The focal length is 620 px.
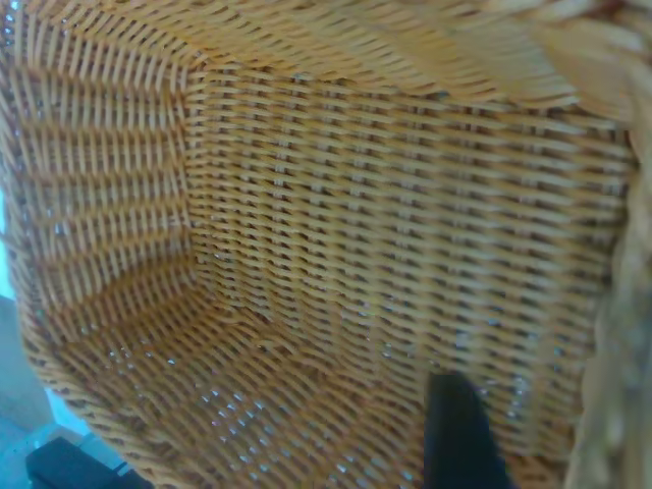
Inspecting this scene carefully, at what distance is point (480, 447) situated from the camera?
9.2 cm

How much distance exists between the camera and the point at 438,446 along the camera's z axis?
0.305ft

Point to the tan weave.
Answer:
[307, 256]

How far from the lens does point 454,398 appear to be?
108 millimetres
